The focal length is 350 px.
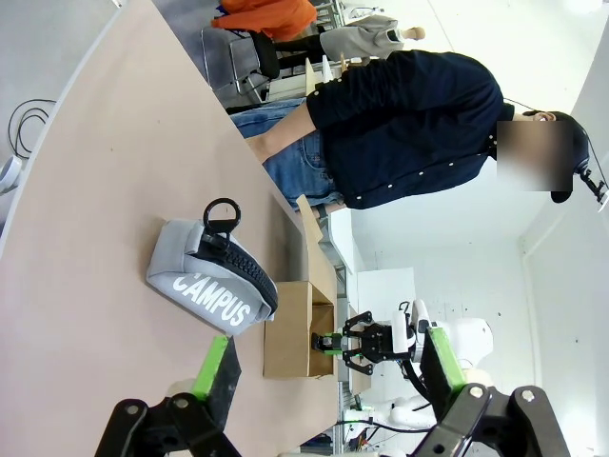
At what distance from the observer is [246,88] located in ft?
7.823

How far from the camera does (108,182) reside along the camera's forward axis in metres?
0.299

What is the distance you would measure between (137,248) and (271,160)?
0.581m

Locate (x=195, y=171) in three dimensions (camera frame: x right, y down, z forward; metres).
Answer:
(-0.153, -0.086, 0.459)

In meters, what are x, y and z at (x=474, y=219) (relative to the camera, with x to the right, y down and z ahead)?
(1.618, -0.138, 3.043)

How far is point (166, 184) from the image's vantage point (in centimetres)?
39.1

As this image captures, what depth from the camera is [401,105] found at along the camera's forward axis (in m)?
0.728

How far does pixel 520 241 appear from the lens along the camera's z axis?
3244 mm

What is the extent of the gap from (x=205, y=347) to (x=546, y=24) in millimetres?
2552

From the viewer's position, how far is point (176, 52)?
0.416m

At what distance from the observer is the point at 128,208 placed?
0.326 metres

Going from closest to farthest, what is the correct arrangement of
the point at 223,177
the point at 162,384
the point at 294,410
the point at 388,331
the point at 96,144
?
the point at 96,144
the point at 162,384
the point at 223,177
the point at 388,331
the point at 294,410

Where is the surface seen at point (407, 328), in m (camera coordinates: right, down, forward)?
(0.191, 0.177, 0.609)

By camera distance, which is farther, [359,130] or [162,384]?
[359,130]

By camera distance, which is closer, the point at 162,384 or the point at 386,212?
the point at 162,384

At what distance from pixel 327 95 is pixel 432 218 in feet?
8.676

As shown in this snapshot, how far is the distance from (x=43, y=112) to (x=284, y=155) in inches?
34.73

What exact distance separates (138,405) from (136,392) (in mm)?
265

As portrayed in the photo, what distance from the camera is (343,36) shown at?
2007 millimetres

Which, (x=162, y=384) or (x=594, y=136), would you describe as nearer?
(x=162, y=384)

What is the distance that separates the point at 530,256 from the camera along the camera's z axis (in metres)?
3.036

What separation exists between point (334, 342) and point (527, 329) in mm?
3168

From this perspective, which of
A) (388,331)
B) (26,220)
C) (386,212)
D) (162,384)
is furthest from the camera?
(386,212)
